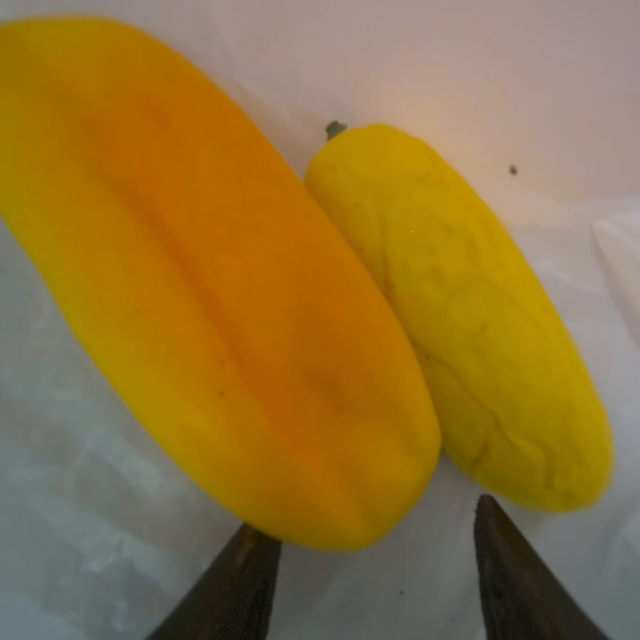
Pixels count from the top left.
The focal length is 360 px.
How much left-right adjustment before the fingers are lined up with the smaller yellow fruit at pixel <463, 320>? Use a full sentence. Answer: The arm's lateral step to align the jaws with the smaller yellow fruit at pixel <463, 320> is 2.5 cm to the right.
For alignment with the yellow-orange fruit at pixel <191, 276>, is a rightward move of the end effector required? Reply YES or NO. Answer: NO
What's the gripper-frame vertical offset between the gripper's line and the yellow-orange fruit at pixel <191, 276>? Use a full sentence. Answer: According to the wrist camera, the yellow-orange fruit at pixel <191, 276> sits relative to the claw's center line at 6.2 cm up.
Looking through the gripper camera, what's the vertical distance between the gripper's aim line and the smaller yellow fruit at pixel <463, 320>? Use a full sentence. Answer: The gripper-frame vertical offset from the gripper line to the smaller yellow fruit at pixel <463, 320> comes out to 4.2 cm up.
Along the gripper's pointing direction, how far is the fingertip plane from the smaller yellow fruit at pixel <463, 320>? Use a full sentence. Answer: Along the tool axis, the smaller yellow fruit at pixel <463, 320> sits beyond the tool tip by 2.3 cm.
